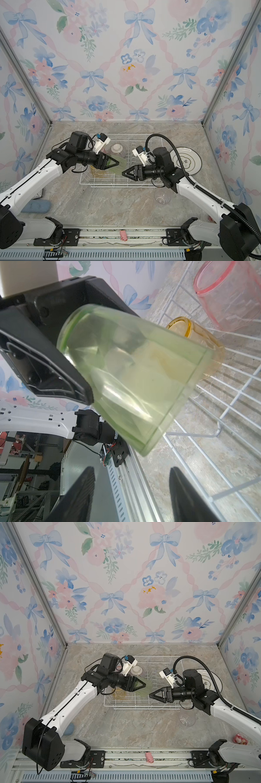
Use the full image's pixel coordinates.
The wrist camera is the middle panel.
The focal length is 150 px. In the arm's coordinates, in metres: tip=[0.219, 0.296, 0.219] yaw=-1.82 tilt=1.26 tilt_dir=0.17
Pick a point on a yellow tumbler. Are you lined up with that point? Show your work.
Yellow tumbler: pixel (200, 335)
Going straight down, the gripper lands at: (246, 484)
Error right in the image ≈ 0.038 m, ignoring height (the point only appears left of the landing spot because of the viewpoint)
Error up in the image ≈ 0.184 m
Image right, in the arm's axes = (cos(yaw), sin(yaw)) = (cos(-1.82), sin(-1.82)) = (-0.247, -0.969)
Image up, in the arm's axes = (-sin(yaw), cos(yaw)) = (0.969, -0.247)
Move = error right × image right + error up × image up = 0.038 × (-0.247, -0.969) + 0.184 × (0.969, -0.247) = (0.169, -0.082) m
Target = tip + move = (0.219, 0.296) + (0.169, -0.082) = (0.388, 0.214) m
Length of the move = √(0.169² + (-0.082)²) = 0.188 m
Lined up (within 0.02 m)? 0.188 ≥ 0.02, so no
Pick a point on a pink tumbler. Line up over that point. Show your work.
Pink tumbler: pixel (229, 299)
Going straight down, the gripper lands at: (246, 484)
Error right in the image ≈ 0.090 m, ignoring height (the point only appears left of the landing spot because of the viewpoint)
Error up in the image ≈ 0.214 m
Image right, in the arm's axes = (cos(yaw), sin(yaw)) = (cos(-1.82), sin(-1.82)) = (-0.247, -0.969)
Image up, in the arm's axes = (-sin(yaw), cos(yaw)) = (0.969, -0.247)
Move = error right × image right + error up × image up = 0.090 × (-0.247, -0.969) + 0.214 × (0.969, -0.247) = (0.185, -0.140) m
Target = tip + move = (0.219, 0.296) + (0.185, -0.140) = (0.404, 0.156) m
Length of the move = √(0.185² + (-0.140)²) = 0.232 m
Already lined up (within 0.02 m)? 0.232 ≥ 0.02, so no
